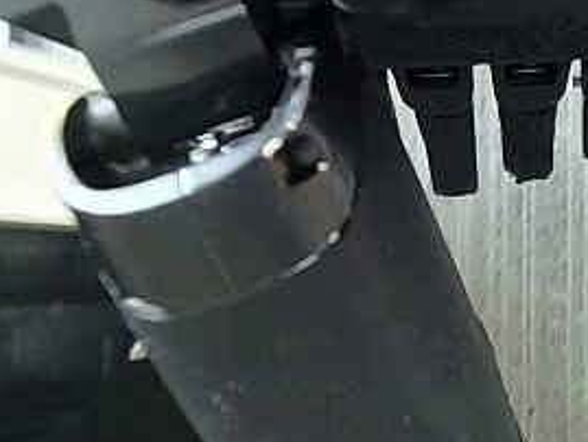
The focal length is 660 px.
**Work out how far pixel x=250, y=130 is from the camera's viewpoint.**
Around 67 millimeters.

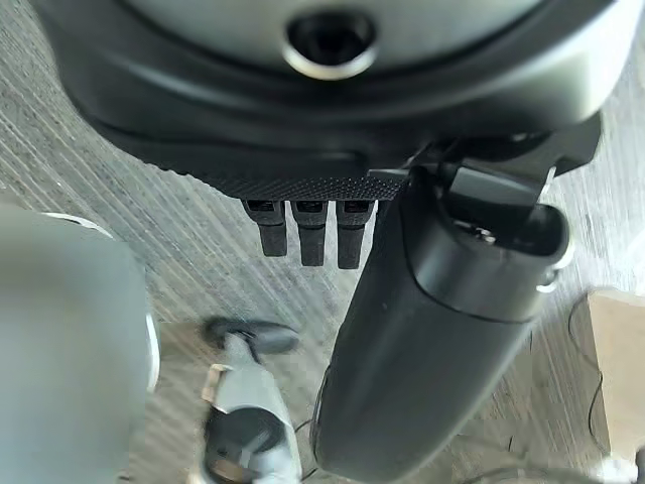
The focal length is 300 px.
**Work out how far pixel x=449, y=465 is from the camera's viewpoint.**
Around 1020 millimeters.

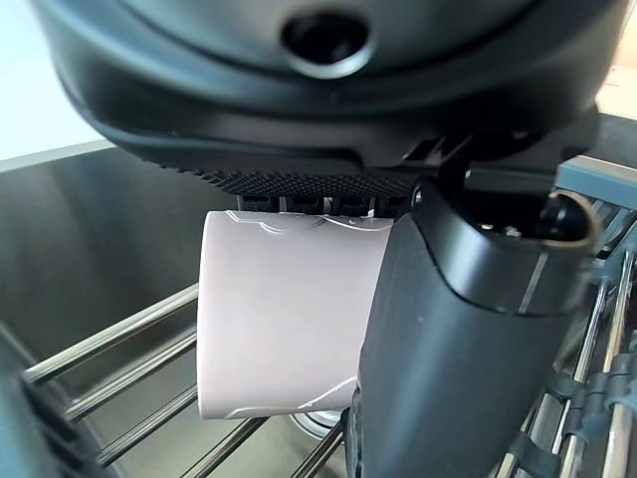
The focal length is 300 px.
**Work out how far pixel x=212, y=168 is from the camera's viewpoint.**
Around 63 millimeters.

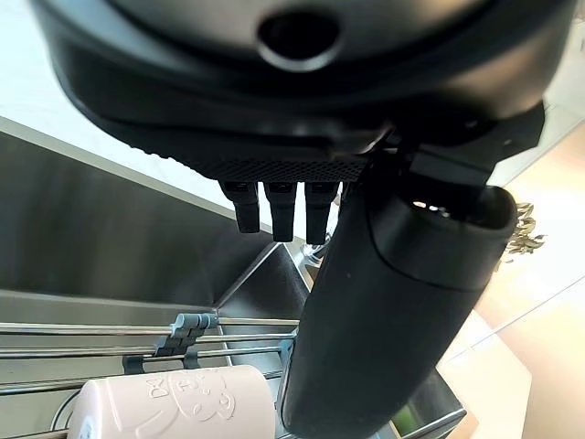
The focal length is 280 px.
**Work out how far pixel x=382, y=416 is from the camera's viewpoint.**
Around 90 millimeters.

